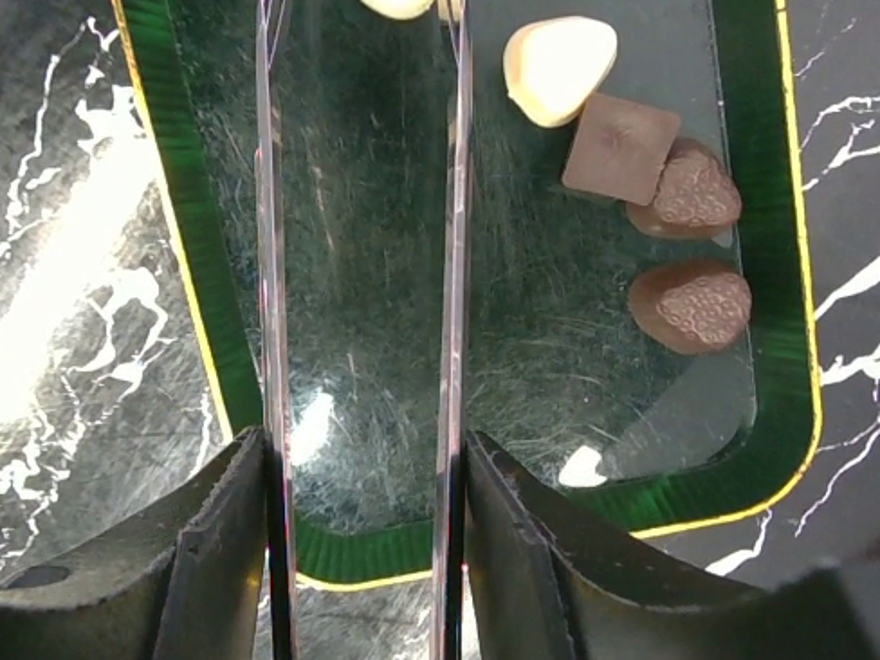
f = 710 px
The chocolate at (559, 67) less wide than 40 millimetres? Yes
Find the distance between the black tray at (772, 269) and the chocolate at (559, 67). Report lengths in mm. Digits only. 91
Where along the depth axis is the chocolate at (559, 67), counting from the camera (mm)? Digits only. 202
